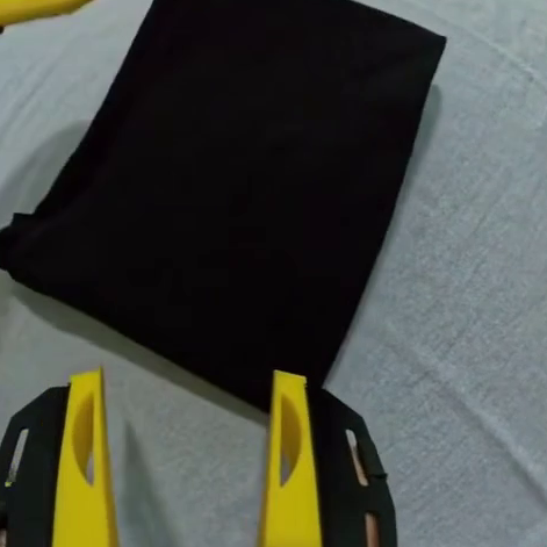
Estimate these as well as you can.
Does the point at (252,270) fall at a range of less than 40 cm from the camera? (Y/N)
Y
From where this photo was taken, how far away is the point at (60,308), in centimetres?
23.4 cm
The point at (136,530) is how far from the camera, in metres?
0.190 m
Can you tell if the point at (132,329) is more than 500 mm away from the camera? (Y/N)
N
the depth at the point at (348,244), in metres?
0.227 m
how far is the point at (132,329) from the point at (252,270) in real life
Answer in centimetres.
9.7 cm
